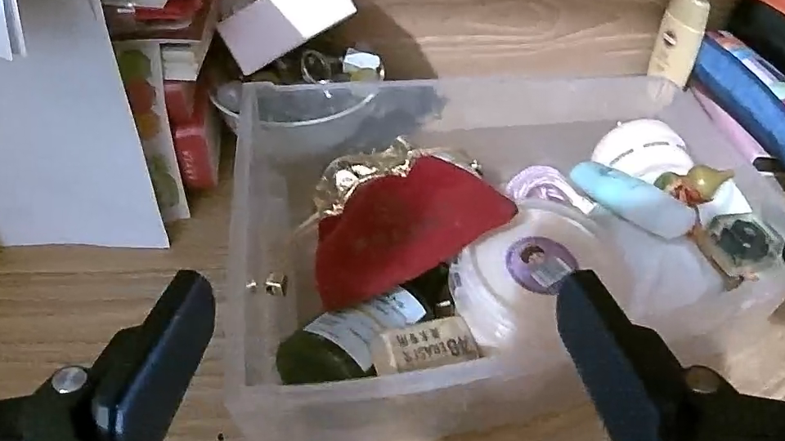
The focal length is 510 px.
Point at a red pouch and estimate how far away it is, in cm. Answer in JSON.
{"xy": [403, 229], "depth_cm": 19.3}
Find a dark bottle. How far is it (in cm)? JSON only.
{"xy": [337, 341], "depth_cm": 16.0}
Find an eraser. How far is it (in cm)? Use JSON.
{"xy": [428, 344], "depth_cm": 16.1}
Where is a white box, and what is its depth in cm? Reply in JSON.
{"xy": [288, 16], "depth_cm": 25.7}
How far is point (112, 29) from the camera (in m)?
0.186
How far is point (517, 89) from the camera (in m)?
0.267
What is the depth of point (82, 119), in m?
0.199
